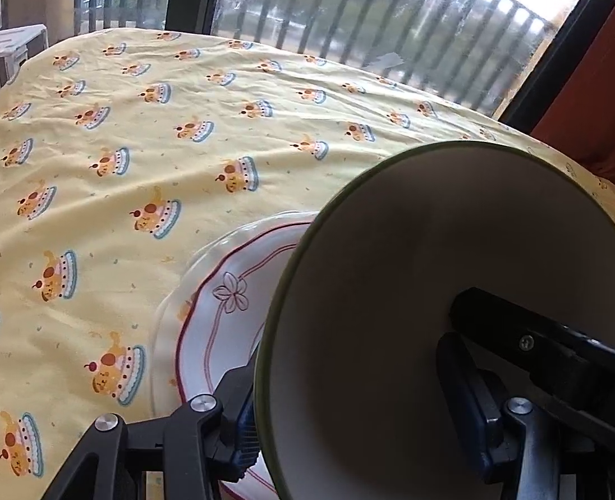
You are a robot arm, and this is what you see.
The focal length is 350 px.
From where the picture was taken, the spot at pixel (216, 40) is about 16.7 inches away.
Comparing the spot at pixel (405, 266) with the spot at pixel (92, 227), the object at greater depth is the spot at pixel (92, 227).
In this photo, of the spot at pixel (324, 139) and the spot at pixel (577, 373), the one closer to the camera is the spot at pixel (577, 373).
